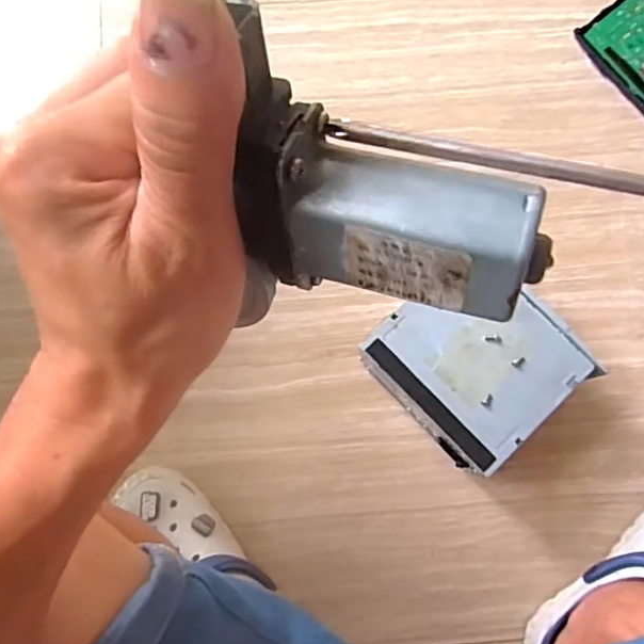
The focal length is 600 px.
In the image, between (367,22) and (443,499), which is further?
(367,22)

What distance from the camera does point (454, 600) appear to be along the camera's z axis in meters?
0.632

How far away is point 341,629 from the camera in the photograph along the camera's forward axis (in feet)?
2.086

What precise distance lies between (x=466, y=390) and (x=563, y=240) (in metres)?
0.255

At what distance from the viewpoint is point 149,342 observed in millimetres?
172

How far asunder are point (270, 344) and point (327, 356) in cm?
6.7

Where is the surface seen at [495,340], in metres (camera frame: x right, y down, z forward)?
(0.168, 0.019, 0.571)

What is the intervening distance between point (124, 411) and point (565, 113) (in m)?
0.693

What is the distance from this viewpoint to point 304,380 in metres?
0.679

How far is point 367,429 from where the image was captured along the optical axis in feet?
2.180

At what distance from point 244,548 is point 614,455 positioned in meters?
0.424

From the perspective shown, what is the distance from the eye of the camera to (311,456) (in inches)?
26.20

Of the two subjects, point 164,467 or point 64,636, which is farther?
point 164,467

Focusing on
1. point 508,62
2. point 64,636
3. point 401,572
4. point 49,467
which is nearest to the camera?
point 49,467

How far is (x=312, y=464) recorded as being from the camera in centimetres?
66.5

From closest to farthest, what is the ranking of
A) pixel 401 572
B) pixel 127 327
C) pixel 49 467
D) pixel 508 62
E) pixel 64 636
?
1. pixel 127 327
2. pixel 49 467
3. pixel 64 636
4. pixel 401 572
5. pixel 508 62

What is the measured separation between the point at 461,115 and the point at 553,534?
49.9 cm

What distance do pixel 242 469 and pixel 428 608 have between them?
25.0 cm

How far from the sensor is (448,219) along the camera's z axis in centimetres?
15.0

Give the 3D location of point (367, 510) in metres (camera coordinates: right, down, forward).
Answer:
(0.050, 0.207, 0.651)

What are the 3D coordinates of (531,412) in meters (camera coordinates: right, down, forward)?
(0.202, 0.087, 0.568)

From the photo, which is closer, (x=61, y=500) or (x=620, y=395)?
(x=61, y=500)

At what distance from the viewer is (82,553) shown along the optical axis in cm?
31.3
